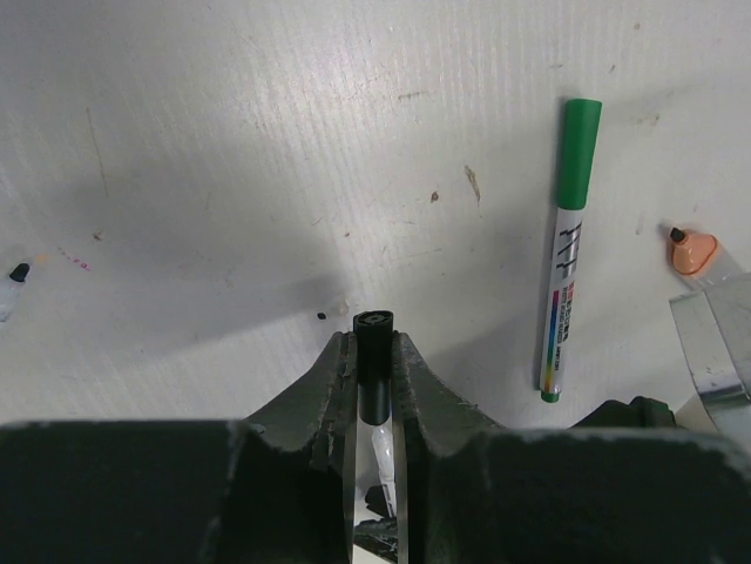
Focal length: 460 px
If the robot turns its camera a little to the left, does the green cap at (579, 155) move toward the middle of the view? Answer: No.
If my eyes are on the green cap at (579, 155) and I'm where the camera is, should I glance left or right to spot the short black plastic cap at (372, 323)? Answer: Left.
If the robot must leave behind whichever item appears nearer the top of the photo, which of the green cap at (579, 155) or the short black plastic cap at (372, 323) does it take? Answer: The short black plastic cap.
